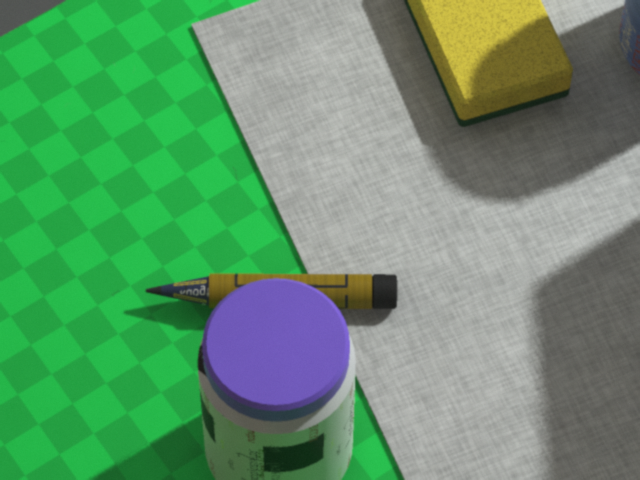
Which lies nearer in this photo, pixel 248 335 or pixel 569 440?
pixel 248 335

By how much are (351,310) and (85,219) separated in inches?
5.66

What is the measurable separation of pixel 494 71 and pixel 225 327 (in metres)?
0.246

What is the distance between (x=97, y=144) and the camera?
49.66 inches

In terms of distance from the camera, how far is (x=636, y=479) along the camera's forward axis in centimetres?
117.0

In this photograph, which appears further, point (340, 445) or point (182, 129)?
point (182, 129)

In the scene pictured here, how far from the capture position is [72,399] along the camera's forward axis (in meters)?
1.192

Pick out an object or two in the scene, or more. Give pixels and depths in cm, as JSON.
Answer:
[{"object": "marker", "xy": [330, 284], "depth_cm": 120.0}]

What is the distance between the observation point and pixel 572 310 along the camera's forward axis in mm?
1213

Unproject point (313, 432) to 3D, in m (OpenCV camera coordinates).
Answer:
(-0.003, 0.085, 1.089)

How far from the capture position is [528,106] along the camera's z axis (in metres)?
1.267

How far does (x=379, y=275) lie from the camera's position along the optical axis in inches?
47.45

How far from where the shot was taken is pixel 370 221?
48.71 inches

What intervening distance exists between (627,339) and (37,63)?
33.9 cm

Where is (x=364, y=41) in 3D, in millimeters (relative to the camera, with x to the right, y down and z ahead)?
(23, -104, 1289)

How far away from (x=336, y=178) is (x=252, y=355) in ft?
0.637

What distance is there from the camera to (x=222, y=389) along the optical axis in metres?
1.071
